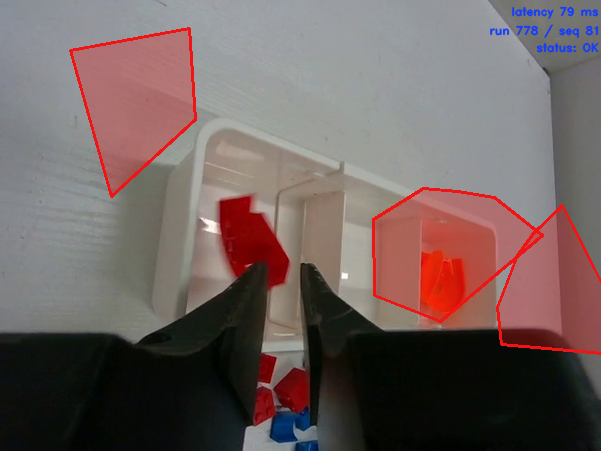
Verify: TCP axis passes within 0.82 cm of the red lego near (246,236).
No
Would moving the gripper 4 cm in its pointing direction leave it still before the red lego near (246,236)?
No
